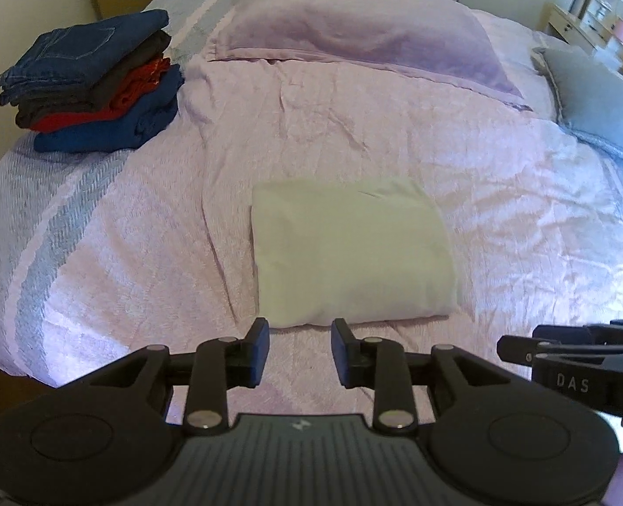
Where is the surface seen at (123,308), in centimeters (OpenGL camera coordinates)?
(-24.3, -7.2, -36.7)

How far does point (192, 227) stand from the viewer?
0.440m

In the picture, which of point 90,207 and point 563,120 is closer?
point 90,207

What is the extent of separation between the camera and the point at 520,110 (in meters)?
0.601

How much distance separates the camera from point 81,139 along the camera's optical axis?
437 millimetres

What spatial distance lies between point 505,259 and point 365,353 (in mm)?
426

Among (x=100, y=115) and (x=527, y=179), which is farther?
(x=527, y=179)

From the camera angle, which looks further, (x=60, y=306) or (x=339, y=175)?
(x=339, y=175)

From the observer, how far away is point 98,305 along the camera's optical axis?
1.189ft

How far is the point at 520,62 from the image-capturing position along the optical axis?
69.2cm

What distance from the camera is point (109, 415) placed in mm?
54

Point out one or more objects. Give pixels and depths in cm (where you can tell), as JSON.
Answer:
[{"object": "purple pillow", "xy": [351, 27], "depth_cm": 57.4}, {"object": "pale folded cloth", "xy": [351, 247], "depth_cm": 42.4}, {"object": "grey cushion", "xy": [605, 102]}, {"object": "bed", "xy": [526, 211], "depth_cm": 47.2}]

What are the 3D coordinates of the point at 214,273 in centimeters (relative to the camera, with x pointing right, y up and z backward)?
(-12.4, -2.7, -40.7)

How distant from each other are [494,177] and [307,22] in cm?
49.3

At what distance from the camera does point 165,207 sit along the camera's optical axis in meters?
0.451

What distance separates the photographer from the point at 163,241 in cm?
42.3

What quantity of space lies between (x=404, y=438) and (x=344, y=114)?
576mm

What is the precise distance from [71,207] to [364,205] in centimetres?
47.4
